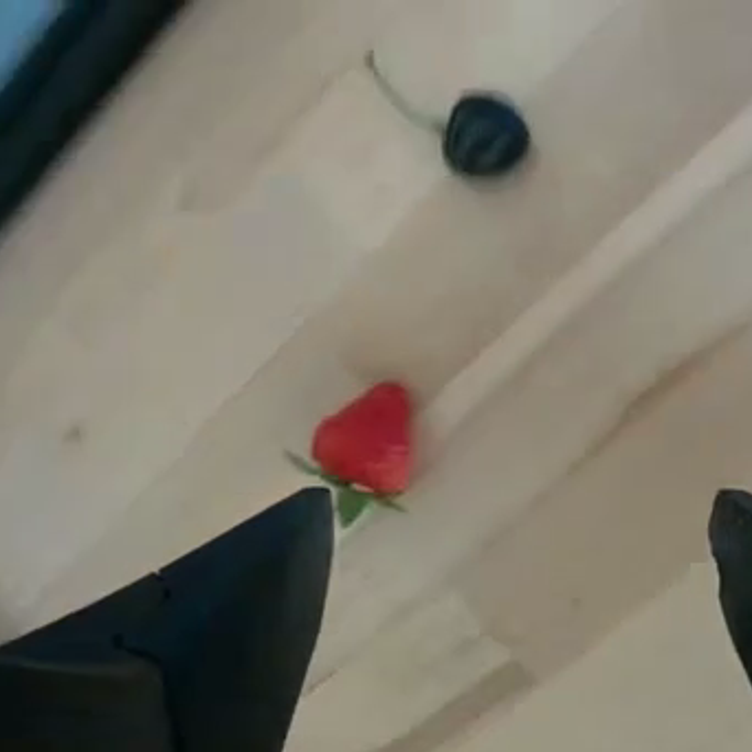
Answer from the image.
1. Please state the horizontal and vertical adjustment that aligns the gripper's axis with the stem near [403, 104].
1.0 in to the left, 2.6 in up.
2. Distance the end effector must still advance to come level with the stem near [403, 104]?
About 5.7 in.
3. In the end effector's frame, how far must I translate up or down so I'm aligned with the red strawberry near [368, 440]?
1.1 in down.
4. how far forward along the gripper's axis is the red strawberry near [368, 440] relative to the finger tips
About 3.9 in.
